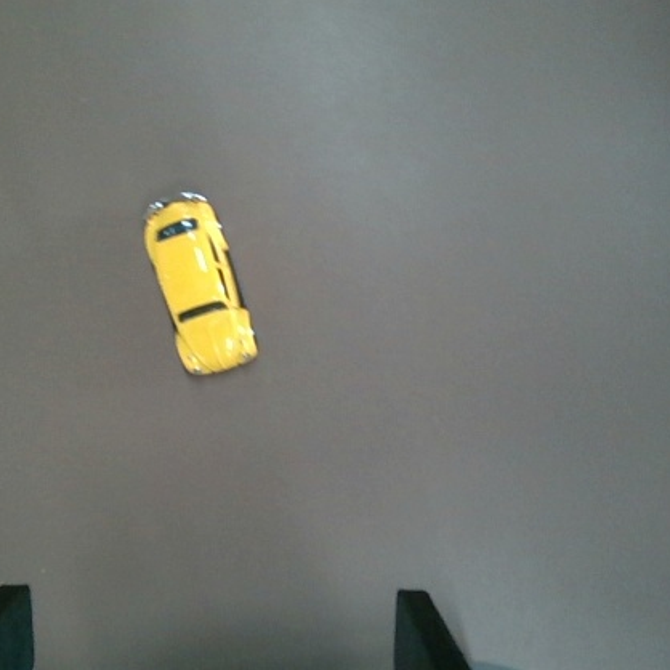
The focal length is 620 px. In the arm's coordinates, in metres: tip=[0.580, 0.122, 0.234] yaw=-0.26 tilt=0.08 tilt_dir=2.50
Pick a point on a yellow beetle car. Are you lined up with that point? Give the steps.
Yellow beetle car: pixel (189, 255)
Where the gripper would land: (268, 438)
Offset right in the picture ≈ -0.041 m
Offset up in the picture ≈ 0.113 m
Picture right, in the arm's axes = (cos(yaw), sin(yaw)) = (cos(-0.26), sin(-0.26)) = (0.966, -0.257)
Picture up, in the arm's axes = (-sin(yaw), cos(yaw)) = (0.257, 0.966)
Move = offset right * picture right + offset up * picture up = -0.041 * (0.966, -0.257) + 0.113 * (0.257, 0.966) = (-0.011, 0.120) m
Target = tip + move = (0.580, 0.122) + (-0.011, 0.120) = (0.569, 0.242) m
Distance to move = sqrt((-0.011)^2 + 0.120^2) = 0.121 m
Lined up (within 0.02 m)? 0.121 >= 0.02, so no
